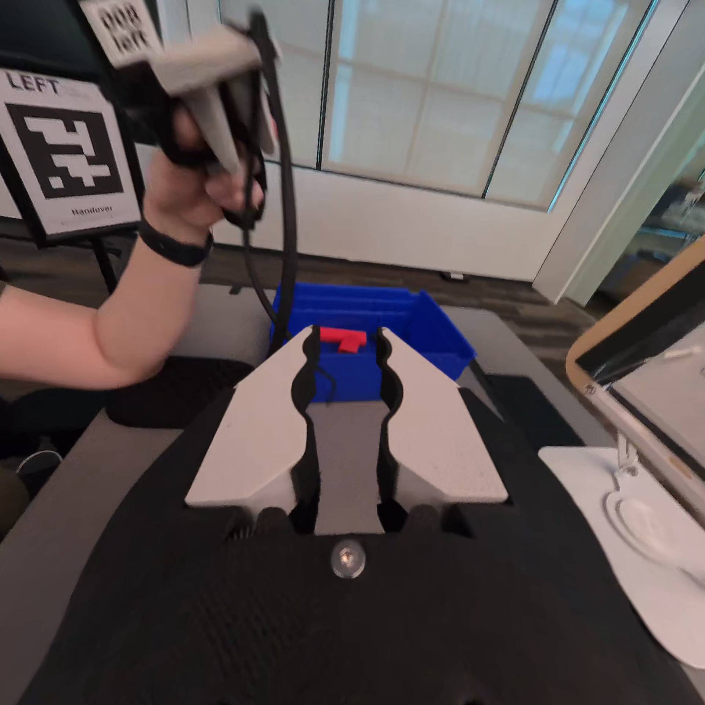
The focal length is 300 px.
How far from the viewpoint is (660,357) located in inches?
12.04

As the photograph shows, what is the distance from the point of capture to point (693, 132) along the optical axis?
7.481 ft

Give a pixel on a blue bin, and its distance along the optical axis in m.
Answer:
(431, 335), 0.545 m

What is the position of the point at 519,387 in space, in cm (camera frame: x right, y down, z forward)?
(31.0, 6.6, 55.0)

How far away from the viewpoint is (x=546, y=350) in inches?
86.53

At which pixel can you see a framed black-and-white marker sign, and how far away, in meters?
(65, 152), 0.585 meters

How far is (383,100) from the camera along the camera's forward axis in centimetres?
228.8

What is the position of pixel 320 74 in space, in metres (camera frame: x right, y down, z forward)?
(-0.235, -2.036, 2.165)

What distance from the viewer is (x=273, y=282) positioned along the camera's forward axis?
2.381 meters

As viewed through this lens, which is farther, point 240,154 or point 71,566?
point 71,566

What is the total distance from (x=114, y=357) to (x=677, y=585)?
0.682 meters

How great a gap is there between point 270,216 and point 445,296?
1729 millimetres

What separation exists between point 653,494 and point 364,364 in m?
0.425

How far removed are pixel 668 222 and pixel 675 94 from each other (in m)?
0.967

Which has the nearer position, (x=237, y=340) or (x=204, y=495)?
(x=204, y=495)

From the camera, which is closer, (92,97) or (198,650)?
(198,650)

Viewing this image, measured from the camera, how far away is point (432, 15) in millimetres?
2048

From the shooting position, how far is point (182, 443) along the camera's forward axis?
0.076 meters

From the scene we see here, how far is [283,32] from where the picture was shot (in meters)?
2.019
